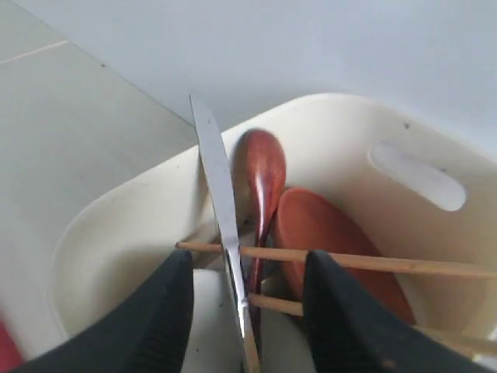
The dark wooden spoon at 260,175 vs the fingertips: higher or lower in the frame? The dark wooden spoon at 260,175 is higher in the frame.
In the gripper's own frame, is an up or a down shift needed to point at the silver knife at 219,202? Go down.
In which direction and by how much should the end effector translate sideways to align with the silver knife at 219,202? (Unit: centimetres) Maybe 1.7 cm left.
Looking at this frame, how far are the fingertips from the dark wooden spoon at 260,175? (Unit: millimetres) About 140 mm.
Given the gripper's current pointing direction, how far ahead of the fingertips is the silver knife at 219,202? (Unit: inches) 4.5 in more.
